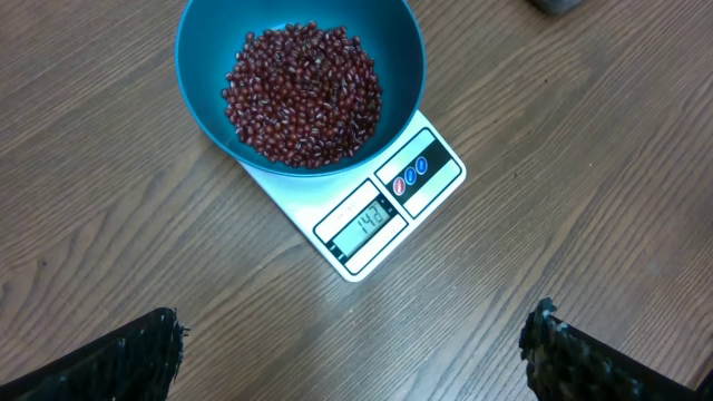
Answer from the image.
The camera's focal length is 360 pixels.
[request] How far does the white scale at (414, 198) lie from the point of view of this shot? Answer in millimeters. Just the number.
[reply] 325
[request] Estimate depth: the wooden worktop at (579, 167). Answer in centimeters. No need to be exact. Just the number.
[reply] 37
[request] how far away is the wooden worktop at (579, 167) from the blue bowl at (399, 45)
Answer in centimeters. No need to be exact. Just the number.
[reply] 23
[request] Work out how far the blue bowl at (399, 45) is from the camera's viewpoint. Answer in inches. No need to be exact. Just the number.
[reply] 11
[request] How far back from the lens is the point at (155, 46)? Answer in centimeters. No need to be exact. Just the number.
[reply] 33
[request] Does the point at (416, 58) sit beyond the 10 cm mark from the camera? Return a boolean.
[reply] True
